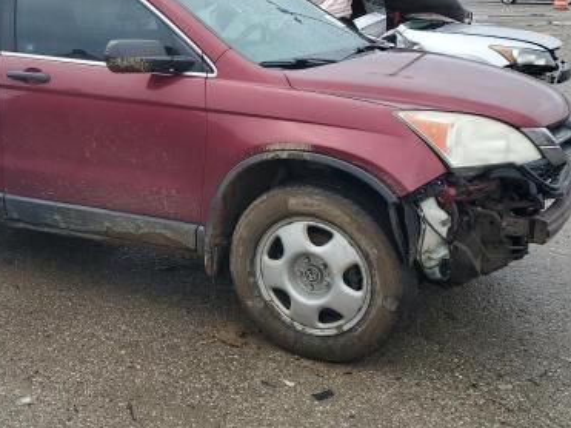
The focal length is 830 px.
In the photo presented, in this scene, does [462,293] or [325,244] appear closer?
[325,244]

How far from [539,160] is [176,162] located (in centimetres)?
160

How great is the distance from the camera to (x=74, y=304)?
4354 millimetres

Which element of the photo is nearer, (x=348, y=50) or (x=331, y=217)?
(x=331, y=217)

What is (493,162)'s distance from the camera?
3511 millimetres

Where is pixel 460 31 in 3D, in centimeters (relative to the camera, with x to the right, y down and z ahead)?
(179, -187, 860)

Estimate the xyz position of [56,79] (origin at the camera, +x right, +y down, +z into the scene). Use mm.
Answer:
(-1154, -677, 4059)

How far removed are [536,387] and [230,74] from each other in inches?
73.8

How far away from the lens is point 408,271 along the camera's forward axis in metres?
3.64

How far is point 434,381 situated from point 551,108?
1345 millimetres

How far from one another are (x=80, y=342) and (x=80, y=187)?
781 millimetres

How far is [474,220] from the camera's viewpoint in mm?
3582

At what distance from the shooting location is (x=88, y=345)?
3889 mm

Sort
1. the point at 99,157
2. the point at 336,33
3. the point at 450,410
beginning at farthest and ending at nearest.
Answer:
the point at 336,33 → the point at 99,157 → the point at 450,410

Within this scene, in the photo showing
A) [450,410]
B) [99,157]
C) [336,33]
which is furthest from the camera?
[336,33]

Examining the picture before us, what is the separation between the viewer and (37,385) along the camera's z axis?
3.50m

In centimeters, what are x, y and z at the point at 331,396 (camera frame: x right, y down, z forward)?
(19, 75, 351)

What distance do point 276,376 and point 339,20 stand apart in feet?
7.95

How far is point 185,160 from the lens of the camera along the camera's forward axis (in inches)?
152

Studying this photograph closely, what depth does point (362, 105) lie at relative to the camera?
3.55 metres

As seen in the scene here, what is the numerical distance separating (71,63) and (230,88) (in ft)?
3.00

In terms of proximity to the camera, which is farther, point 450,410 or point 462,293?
point 462,293

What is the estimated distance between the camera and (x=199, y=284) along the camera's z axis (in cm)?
469
